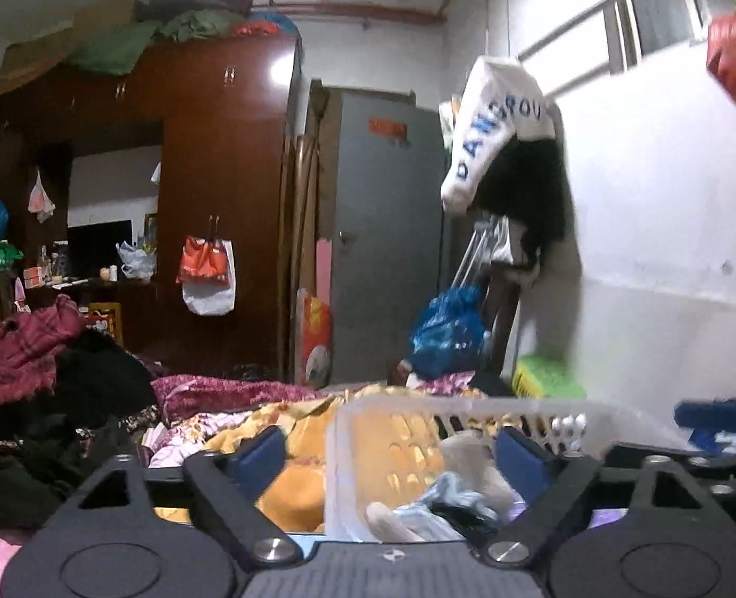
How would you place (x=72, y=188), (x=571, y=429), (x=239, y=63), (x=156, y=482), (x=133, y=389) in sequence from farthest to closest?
(x=72, y=188)
(x=239, y=63)
(x=133, y=389)
(x=571, y=429)
(x=156, y=482)

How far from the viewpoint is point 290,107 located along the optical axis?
231.7cm

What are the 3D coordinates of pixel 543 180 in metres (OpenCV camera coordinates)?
(0.597, -0.424, 1.240)

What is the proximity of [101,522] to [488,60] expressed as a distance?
1456 millimetres

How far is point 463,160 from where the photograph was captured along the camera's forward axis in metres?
1.15

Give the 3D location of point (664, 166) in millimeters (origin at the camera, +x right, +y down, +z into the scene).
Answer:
(760, -374, 783)

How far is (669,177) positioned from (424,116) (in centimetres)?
204.8

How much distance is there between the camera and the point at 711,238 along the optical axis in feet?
2.10

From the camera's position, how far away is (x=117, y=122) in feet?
6.53

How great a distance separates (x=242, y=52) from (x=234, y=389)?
2.07 meters

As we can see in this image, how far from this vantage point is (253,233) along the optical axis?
2.23 m

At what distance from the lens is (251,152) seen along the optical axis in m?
2.16

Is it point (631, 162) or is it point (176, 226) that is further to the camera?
point (176, 226)

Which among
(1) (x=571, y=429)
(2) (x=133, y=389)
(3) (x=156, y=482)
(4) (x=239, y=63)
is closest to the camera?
(3) (x=156, y=482)

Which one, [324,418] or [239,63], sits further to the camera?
[239,63]

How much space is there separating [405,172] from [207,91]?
1408 millimetres

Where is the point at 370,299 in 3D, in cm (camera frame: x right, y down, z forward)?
(1.4, 0.5, 267.3)

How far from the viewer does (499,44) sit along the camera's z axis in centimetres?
170.8

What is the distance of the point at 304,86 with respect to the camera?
2620 mm

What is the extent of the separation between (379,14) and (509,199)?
2.30 metres

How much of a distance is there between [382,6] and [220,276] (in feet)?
7.67

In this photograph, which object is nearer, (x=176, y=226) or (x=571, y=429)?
(x=571, y=429)

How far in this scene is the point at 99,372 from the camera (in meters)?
0.96
